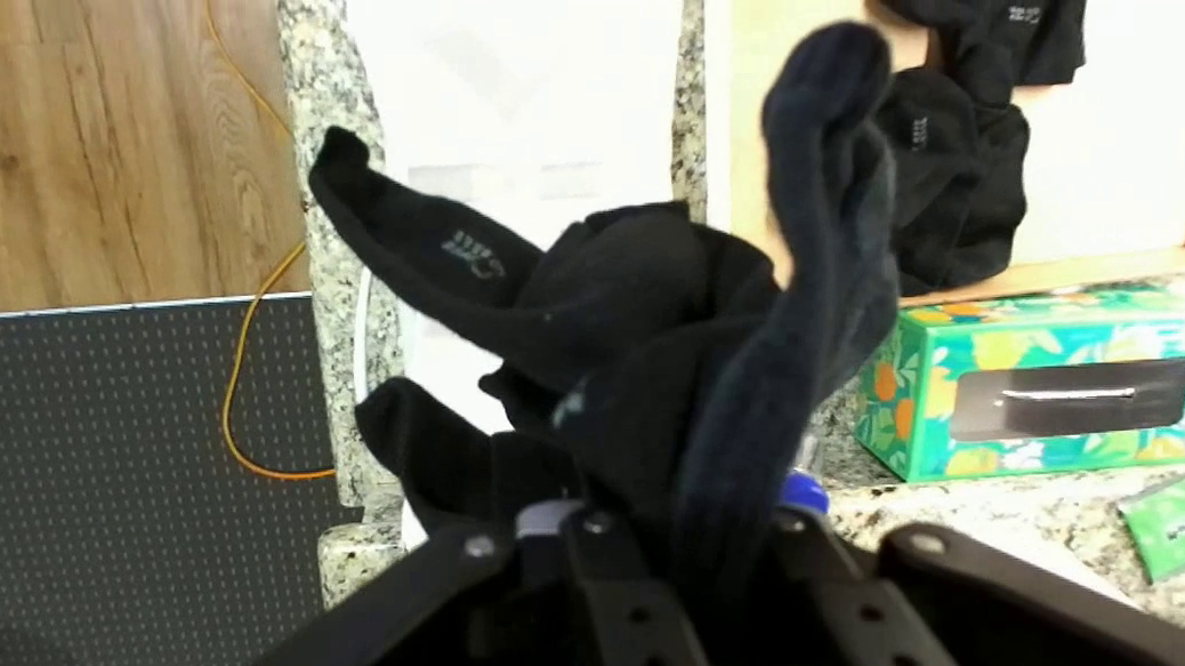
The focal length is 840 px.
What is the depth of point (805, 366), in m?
0.112
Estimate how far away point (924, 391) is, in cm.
60.1
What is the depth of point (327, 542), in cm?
60.2
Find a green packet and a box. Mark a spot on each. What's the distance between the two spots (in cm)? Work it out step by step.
Green packet: at (1176, 512), depth ~ 61.6 cm
Box: at (1059, 380), depth ~ 60.2 cm
Offset in the image plane ~ 13.5 cm
Depth offset = 61.6 - 60.2 = 1.4 cm
Total distance = sqrt(offset in the image plane**2 + depth offset**2) = sqrt(13.5**2 + 1.4**2) = 13.6 cm
